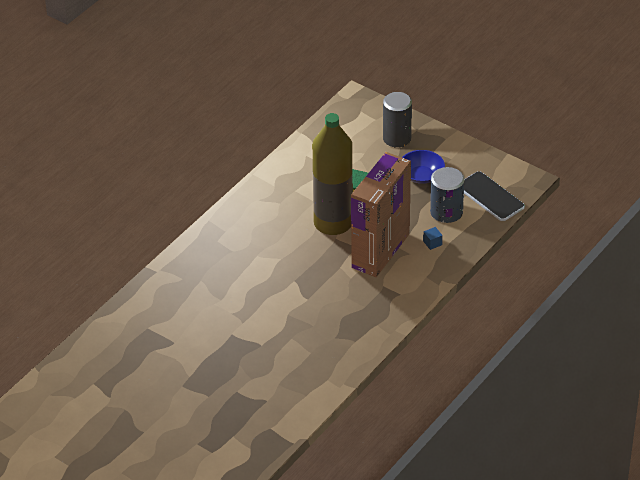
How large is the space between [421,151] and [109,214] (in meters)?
1.480

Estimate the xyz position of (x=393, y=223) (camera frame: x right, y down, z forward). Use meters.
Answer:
(0.160, -0.036, 4.932)

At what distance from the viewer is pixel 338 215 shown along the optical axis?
5.011 m

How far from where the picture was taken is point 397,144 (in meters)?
5.242

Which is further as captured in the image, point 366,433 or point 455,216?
point 366,433

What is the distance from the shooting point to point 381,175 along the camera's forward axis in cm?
486.1

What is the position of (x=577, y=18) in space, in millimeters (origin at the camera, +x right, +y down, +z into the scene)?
(799, -688, 7018)

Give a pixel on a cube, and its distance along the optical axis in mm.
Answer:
[432, 238], 4996 mm

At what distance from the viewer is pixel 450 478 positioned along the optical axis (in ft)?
15.234

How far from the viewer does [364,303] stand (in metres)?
4.900

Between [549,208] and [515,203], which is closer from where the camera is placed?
[515,203]

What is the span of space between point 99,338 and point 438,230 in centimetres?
79.0

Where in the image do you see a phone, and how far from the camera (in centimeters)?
(492, 196), 512.2 centimeters

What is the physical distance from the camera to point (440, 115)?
6703mm

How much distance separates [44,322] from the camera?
6.121 m

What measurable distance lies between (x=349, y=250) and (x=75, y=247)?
150.8 cm

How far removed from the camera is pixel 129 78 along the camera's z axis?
6.840 m

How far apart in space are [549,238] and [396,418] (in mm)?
795

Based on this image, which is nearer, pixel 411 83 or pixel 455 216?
pixel 455 216
